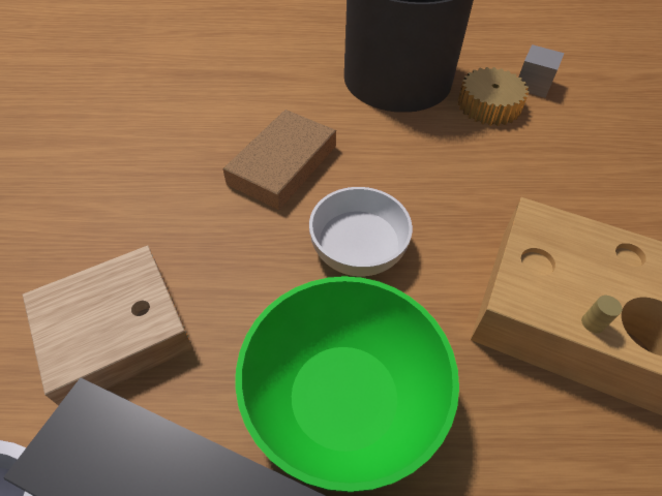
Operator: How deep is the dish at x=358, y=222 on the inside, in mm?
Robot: About 17 mm
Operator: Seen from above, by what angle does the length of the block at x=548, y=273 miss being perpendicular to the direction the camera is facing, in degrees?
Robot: About 25°
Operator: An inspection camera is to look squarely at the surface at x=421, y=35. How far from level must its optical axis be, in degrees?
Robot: About 0°
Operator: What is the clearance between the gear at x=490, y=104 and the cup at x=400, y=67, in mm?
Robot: About 9 mm
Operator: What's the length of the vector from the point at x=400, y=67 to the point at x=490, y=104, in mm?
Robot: About 76 mm
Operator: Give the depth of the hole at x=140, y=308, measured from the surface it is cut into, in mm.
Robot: About 9 mm
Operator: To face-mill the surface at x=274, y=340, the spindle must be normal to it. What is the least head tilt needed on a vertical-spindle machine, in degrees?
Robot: About 61°
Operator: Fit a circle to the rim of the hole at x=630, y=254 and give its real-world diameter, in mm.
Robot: About 16 mm
